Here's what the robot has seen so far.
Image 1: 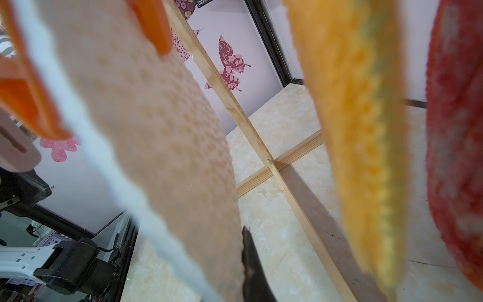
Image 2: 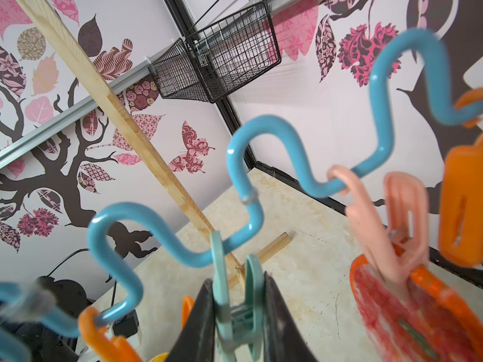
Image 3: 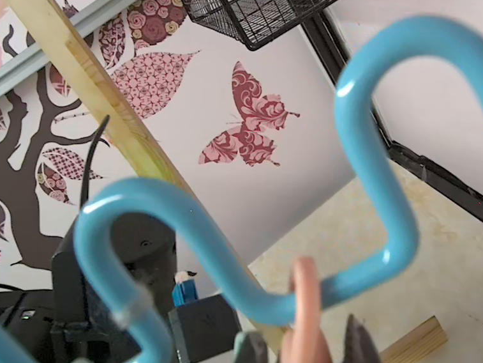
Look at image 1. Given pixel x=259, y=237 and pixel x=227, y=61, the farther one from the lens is pixel x=227, y=61.
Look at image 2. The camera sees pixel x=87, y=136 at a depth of fifty-six centimetres.
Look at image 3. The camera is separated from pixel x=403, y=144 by seventy-three centimetres.
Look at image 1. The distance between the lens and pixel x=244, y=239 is eight centimetres.
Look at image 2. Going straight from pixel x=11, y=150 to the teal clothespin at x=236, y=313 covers sixty-eight centimetres.
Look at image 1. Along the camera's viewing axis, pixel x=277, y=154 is forty-one centimetres out.
